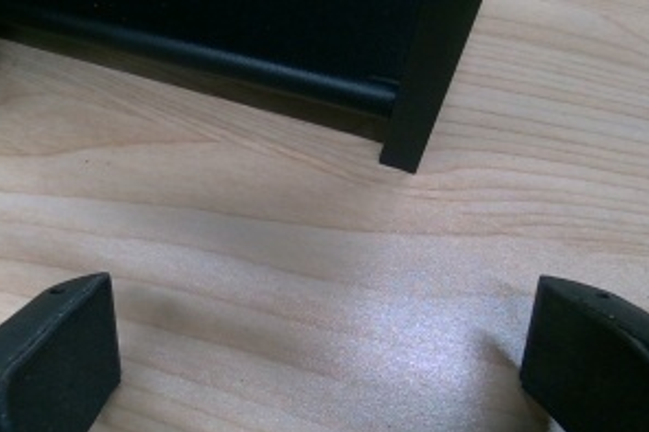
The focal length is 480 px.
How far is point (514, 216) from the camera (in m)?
0.162
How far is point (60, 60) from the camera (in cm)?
19.7
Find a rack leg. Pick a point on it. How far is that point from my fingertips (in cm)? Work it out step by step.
Where the fingertips would meet: pixel (315, 299), depth ≈ 11.2 cm
Rack leg: pixel (426, 75), depth ≈ 13.9 cm
Ahead = object depth − fingertip depth = 13.9 − 11.2 = 2.7 cm
Right of the fingertips ≈ 3.5 cm
Down from the fingertips ≈ -6.4 cm
Distance = √(ahead² + right² + down²) = √(2.7² + 3.5² + (-6.4)²) = 7.8 cm
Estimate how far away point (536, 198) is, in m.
0.165
